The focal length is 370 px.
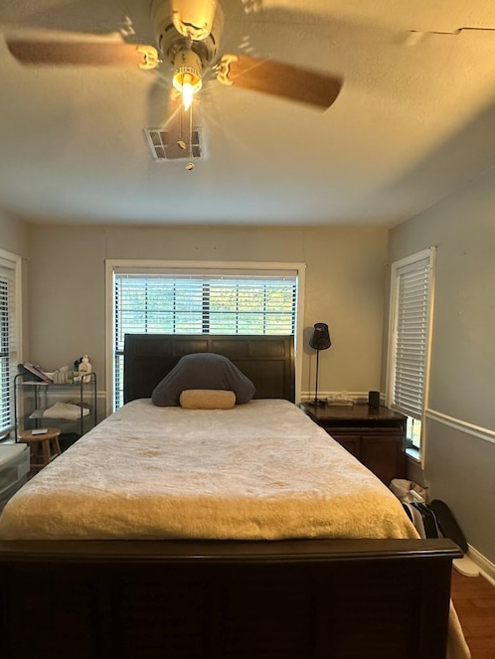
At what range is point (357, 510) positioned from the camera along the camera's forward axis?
4.54ft

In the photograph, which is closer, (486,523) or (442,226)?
(486,523)

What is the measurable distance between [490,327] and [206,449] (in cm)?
197

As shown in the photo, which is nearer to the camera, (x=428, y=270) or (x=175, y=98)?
(x=175, y=98)

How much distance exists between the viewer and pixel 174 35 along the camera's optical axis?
1.28m

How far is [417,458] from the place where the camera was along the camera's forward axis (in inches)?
129

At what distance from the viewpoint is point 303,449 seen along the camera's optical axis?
2.01 meters

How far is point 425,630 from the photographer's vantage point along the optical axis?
4.29ft

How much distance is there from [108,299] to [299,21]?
3.04 metres

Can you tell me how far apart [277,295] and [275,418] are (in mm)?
1663

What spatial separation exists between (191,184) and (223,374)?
61.3 inches

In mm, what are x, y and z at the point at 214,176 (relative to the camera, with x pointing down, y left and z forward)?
(-1055, 242, 2682)

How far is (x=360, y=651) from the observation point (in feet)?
4.28

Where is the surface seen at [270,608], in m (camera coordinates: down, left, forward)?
(1.00, -0.08, 1.27)

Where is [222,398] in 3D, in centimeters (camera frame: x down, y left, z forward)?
(59, 22, 314)

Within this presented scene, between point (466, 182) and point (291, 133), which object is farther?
point (466, 182)

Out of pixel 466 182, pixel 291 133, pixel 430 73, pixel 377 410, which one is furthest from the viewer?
pixel 377 410

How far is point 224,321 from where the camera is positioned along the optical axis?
4017 millimetres

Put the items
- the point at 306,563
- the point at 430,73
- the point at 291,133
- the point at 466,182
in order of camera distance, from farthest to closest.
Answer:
the point at 466,182 > the point at 291,133 > the point at 430,73 > the point at 306,563

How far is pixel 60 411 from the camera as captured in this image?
134 inches

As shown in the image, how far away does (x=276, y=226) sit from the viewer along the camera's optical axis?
393 centimetres

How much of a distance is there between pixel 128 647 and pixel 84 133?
243 centimetres

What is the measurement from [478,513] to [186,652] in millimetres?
2146
